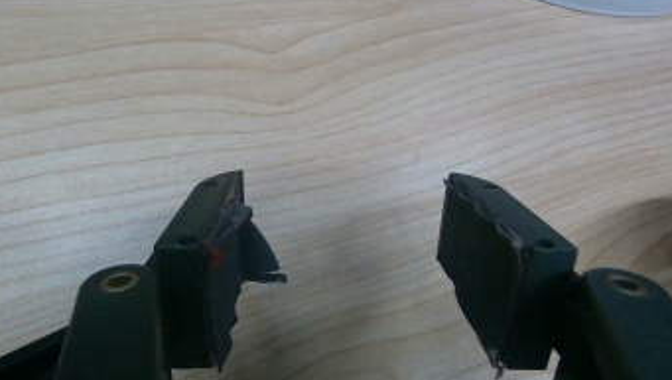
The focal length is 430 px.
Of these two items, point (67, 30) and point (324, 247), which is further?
point (67, 30)

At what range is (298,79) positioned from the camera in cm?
15.7

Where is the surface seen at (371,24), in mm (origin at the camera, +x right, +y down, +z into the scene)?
(14, -69, 180)

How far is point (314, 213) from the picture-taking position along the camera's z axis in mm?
132

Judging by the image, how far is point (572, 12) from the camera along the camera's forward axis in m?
0.210

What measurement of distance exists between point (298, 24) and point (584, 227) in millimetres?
128

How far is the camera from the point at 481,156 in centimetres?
15.6

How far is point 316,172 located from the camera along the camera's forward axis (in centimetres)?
13.9

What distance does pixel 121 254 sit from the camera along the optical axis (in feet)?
0.375

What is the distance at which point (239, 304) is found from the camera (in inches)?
4.51

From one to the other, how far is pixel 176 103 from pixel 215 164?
0.091 feet

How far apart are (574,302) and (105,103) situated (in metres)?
0.140

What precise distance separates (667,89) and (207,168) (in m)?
0.196

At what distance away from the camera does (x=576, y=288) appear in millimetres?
74

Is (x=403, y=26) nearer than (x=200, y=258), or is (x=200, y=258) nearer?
(x=200, y=258)

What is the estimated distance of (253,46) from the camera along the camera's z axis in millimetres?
161

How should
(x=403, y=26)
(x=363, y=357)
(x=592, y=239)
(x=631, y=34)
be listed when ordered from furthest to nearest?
1. (x=631, y=34)
2. (x=403, y=26)
3. (x=592, y=239)
4. (x=363, y=357)

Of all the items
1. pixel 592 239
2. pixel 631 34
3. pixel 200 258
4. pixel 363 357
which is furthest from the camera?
pixel 631 34

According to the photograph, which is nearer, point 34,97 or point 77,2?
point 34,97

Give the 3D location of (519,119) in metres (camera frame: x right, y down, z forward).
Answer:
(0.069, -0.027, 0.168)

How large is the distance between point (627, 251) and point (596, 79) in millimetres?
80

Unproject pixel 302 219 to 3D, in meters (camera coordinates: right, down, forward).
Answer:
(-0.011, 0.009, 0.130)

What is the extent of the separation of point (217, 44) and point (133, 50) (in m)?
0.030
